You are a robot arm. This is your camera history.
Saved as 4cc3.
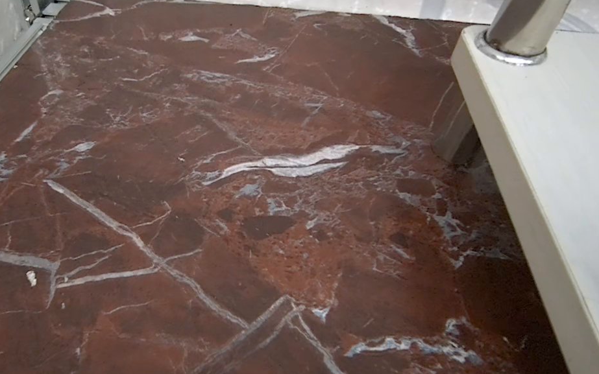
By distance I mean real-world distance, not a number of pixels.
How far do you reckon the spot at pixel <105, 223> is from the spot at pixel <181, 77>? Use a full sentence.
Measured point to point, the spot at pixel <105, 223> and the spot at pixel <181, 77> are 0.136 m apart.
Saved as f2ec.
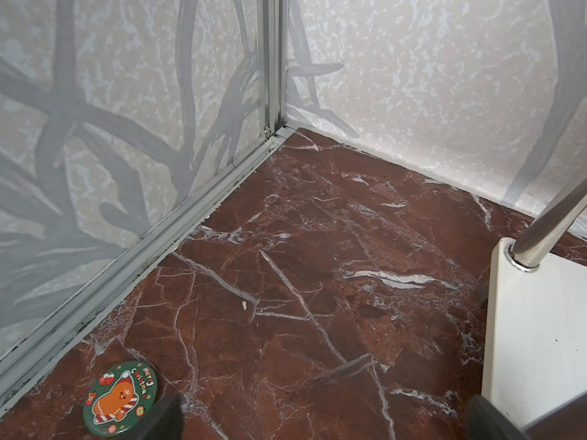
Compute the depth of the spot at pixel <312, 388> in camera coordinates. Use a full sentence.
The photo places the spot at pixel <312, 388> at a depth of 0.264 m.
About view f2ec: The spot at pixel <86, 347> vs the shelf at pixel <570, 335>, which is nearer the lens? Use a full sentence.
Out of the spot at pixel <86, 347> and the shelf at pixel <570, 335>, closest to the camera is the shelf at pixel <570, 335>.
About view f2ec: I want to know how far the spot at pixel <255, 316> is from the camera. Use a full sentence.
The distance from the camera to the spot at pixel <255, 316> is 0.306 m.
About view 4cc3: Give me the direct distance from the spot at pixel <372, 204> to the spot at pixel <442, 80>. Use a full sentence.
The vector from the spot at pixel <372, 204> to the spot at pixel <442, 80> has a length of 0.134 m.
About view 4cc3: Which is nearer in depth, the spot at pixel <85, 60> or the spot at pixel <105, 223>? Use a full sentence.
Of the two, the spot at pixel <85, 60> and the spot at pixel <105, 223>, the one nearest the camera is the spot at pixel <105, 223>.
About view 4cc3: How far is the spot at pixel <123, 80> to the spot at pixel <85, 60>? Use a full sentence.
The estimated distance from the spot at pixel <85, 60> to the spot at pixel <123, 80> is 0.041 m.
